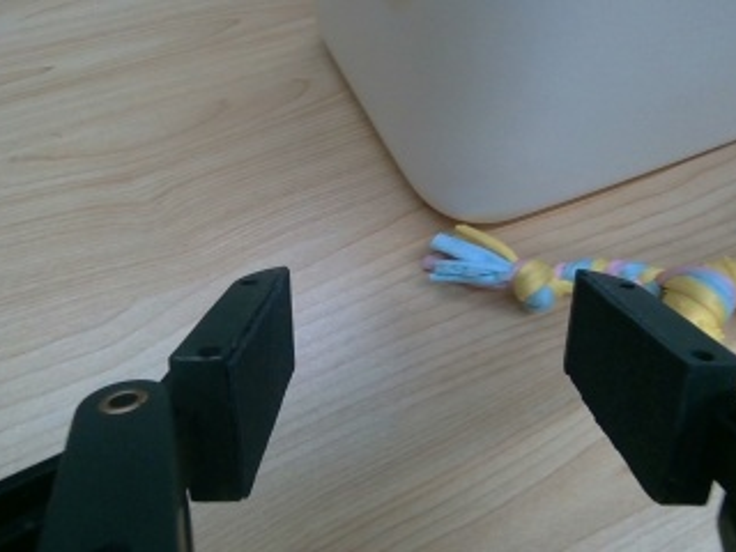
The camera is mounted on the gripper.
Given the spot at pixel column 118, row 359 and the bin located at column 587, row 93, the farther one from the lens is the spot at pixel column 118, row 359.
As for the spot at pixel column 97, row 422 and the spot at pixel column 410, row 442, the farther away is the spot at pixel column 410, row 442.
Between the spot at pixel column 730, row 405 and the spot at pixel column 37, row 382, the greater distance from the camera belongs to the spot at pixel column 37, row 382.
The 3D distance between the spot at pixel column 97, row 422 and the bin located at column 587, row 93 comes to 6.2 inches.
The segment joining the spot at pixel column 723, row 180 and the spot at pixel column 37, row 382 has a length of 11.8 inches.
